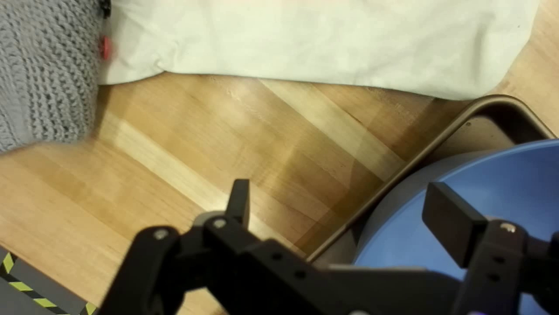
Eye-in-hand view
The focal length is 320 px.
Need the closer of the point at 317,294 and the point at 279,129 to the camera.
point at 317,294
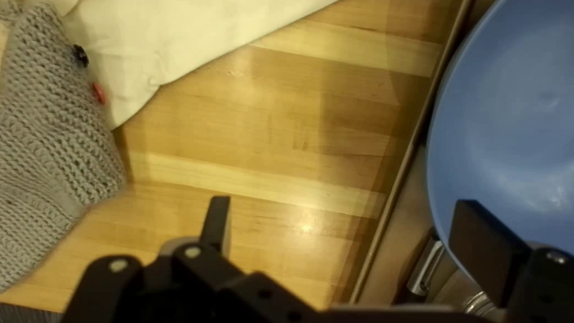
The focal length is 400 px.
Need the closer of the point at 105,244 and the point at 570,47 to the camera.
point at 570,47
